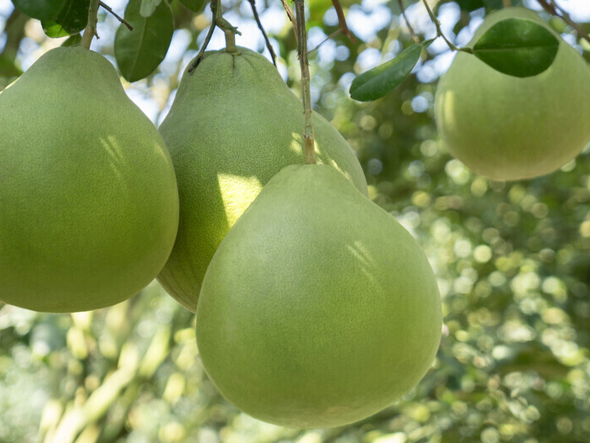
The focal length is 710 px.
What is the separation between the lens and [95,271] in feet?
2.17

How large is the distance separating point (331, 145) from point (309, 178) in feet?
0.42

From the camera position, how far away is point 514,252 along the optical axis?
3.34 meters

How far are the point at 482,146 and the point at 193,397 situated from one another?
5863mm

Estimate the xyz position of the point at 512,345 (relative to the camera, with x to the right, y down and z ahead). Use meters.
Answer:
(0.68, 0.38, 2.18)

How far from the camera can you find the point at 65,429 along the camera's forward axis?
3096 millimetres

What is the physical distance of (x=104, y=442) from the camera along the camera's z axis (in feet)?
10.7

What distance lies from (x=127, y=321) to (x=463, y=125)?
239cm

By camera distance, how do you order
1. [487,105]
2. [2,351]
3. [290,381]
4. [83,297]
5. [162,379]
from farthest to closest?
1. [162,379]
2. [2,351]
3. [487,105]
4. [83,297]
5. [290,381]

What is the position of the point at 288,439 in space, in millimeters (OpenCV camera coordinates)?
(-30, 1031, 3400)

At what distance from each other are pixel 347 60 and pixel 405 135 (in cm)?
52

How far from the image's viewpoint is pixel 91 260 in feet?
2.13

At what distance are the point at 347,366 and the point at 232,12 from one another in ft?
8.95

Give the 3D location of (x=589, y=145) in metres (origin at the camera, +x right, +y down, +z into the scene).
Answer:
(1.19, -0.31, 2.79)

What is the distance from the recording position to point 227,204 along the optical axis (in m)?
0.72

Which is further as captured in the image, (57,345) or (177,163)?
(57,345)

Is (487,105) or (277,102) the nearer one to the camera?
(277,102)

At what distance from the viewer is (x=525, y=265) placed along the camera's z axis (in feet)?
10.2

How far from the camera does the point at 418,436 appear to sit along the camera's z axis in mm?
2172

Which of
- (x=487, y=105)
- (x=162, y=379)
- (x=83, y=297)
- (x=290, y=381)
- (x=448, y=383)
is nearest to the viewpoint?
(x=290, y=381)

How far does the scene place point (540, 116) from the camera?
120 cm

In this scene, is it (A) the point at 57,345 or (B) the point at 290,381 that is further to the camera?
(A) the point at 57,345

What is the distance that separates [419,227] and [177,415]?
283 centimetres
